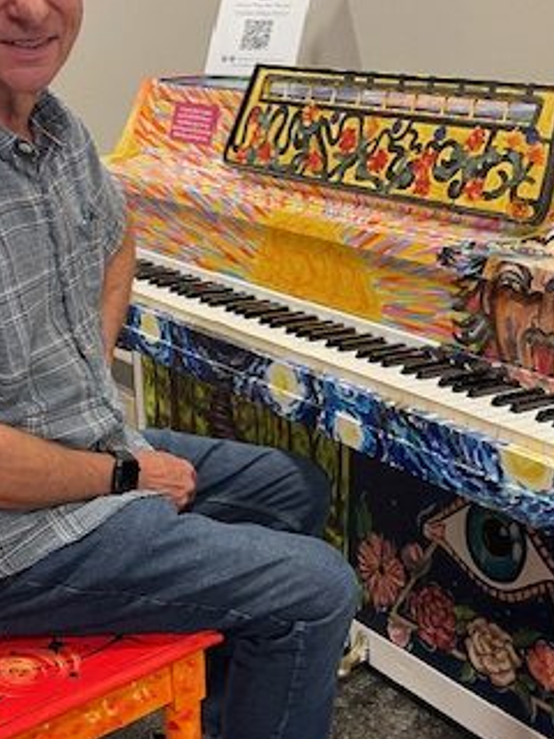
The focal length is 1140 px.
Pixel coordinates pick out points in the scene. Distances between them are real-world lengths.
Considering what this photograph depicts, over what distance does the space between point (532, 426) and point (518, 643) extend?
66 cm

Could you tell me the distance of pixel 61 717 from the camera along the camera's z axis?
1335 mm

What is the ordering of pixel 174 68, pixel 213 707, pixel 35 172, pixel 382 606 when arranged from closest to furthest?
pixel 35 172, pixel 213 707, pixel 382 606, pixel 174 68

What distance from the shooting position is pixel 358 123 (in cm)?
186

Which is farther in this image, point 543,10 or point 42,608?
point 543,10

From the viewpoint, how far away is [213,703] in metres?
1.76

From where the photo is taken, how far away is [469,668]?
2.00 m

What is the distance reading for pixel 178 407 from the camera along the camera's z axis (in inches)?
101

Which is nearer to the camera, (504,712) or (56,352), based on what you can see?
(56,352)

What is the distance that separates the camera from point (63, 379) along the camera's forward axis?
1.42 metres

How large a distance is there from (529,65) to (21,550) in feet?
4.38

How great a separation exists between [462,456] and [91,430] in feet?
1.54

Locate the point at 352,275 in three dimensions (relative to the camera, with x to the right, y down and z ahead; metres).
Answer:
(0.12, -0.14, 1.75)

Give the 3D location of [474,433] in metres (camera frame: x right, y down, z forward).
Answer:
(0.24, 0.08, 1.38)

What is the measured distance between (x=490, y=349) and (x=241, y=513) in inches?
18.4

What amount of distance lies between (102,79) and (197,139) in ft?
4.35

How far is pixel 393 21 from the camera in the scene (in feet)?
7.70

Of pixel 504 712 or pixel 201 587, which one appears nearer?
pixel 201 587

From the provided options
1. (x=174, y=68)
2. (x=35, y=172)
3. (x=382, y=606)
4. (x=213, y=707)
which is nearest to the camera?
(x=35, y=172)

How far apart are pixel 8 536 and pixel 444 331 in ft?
2.19

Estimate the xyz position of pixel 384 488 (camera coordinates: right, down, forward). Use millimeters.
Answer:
(197, 217, 2082)

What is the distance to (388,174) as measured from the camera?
1.79 m

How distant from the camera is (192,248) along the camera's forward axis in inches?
81.5
